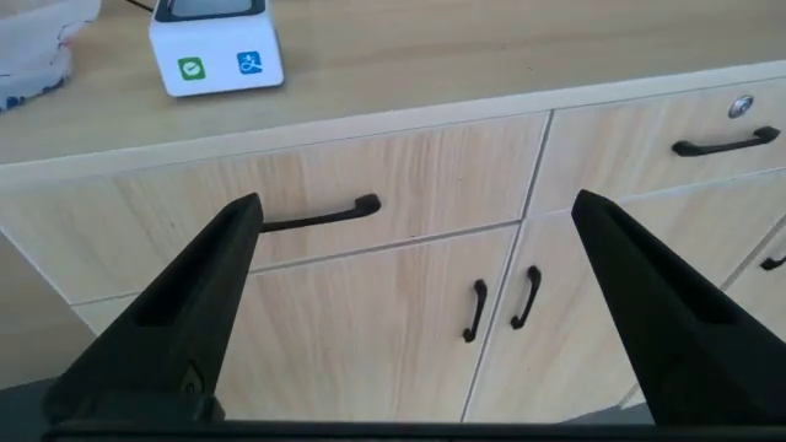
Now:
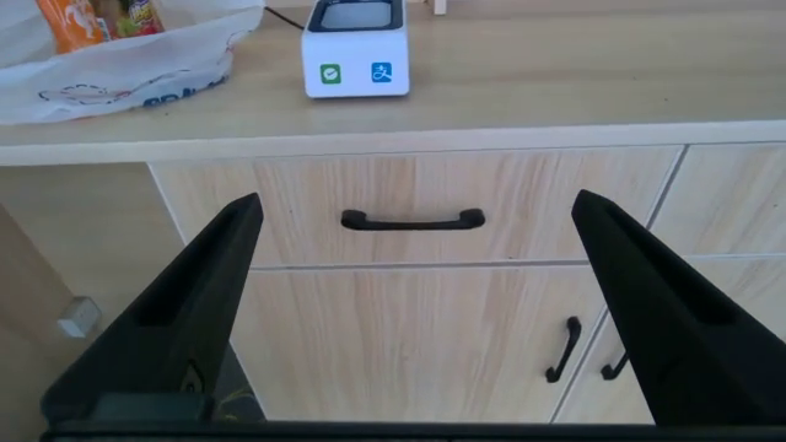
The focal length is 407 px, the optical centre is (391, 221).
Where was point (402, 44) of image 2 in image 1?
[268, 30]
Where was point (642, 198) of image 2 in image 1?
[522, 162]
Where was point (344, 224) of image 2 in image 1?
hidden
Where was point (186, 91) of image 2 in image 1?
[11, 101]
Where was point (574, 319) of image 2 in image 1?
[480, 282]
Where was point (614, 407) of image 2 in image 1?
[526, 352]
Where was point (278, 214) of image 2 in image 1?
[157, 230]
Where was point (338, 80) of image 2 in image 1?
[201, 75]
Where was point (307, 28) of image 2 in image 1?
[155, 18]
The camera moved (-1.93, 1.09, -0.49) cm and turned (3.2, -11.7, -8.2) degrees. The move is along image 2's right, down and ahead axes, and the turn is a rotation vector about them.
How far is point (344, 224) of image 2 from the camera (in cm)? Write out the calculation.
Match in image 1: hidden, so can't triangulate
Depth: about 37.8 cm
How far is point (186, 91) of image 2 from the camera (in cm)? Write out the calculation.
Match in image 1: (11, 101)
Lens distortion: small
With the camera's turn undone = (11, 101) rotated by (-3.2, 11.7, 8.2) degrees = (163, 101)
Parallax in x = 163 - 186 = -23 px
Pixels from centre = 163 - 391 = -228 px
Depth = (focal length * move right - pixels from centre * move ahead) / parallax = (407 * (-1.93) - (-228) * (-0.49)) / (-23) = (-785.51 - 111.72) / (-23) = -897.23 / (-23) = 39.0 cm
